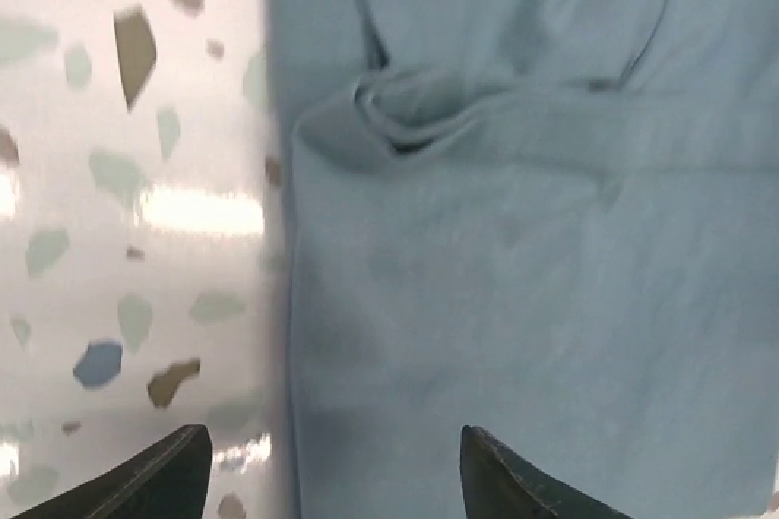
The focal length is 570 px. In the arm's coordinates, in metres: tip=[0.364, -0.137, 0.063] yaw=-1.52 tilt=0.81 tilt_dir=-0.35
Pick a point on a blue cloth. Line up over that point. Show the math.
Blue cloth: at (548, 201)
Where the gripper would land: (287, 403)
Offset right in the picture ≈ 0.102 m
Offset up in the picture ≈ 0.072 m
Picture right, in the arm's axes = (cos(yaw), sin(yaw)) = (cos(-1.52), sin(-1.52)) = (0.051, -0.999)
Picture up, in the arm's axes = (-sin(yaw), cos(yaw)) = (0.999, 0.051)
Move = offset right · picture right + offset up · picture up = 0.102 · (0.051, -0.999) + 0.072 · (0.999, 0.051) = (0.077, -0.098) m
Target = tip + move = (0.364, -0.137) + (0.077, -0.098) = (0.441, -0.235) m
Distance to move = √(0.077² + (-0.098)²) = 0.125 m
Lined up before the move (within 0.02 m)? 0.125 ≥ 0.02, so no
